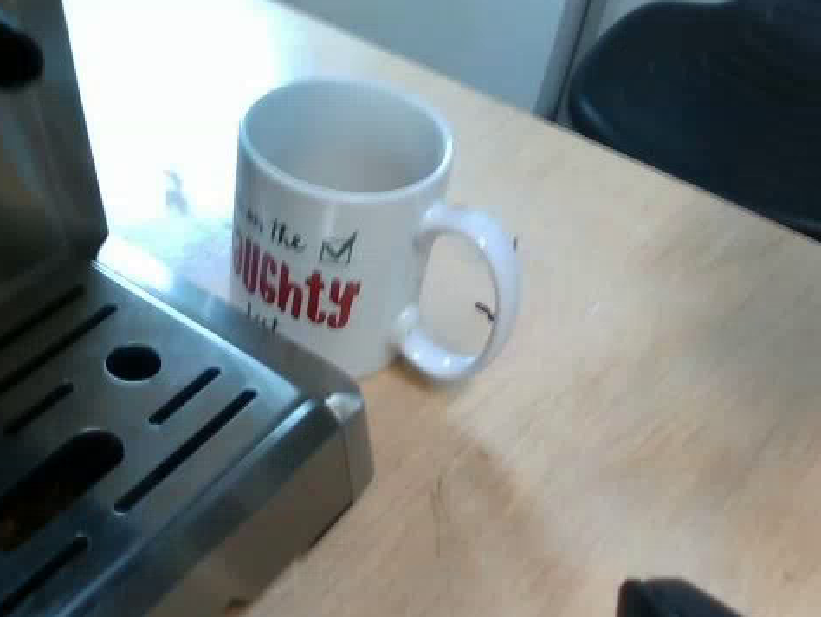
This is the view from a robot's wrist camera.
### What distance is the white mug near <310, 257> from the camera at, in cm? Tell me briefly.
The range from the camera to the white mug near <310, 257> is 38.2 centimetres.

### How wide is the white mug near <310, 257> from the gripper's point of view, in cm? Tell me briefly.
The breadth of the white mug near <310, 257> is about 10.3 centimetres.

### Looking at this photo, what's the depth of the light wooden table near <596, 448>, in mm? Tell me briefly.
In camera coordinates, the light wooden table near <596, 448> has a depth of 423 millimetres.

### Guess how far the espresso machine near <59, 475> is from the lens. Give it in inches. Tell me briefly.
The espresso machine near <59, 475> sits 12.8 inches from the camera.

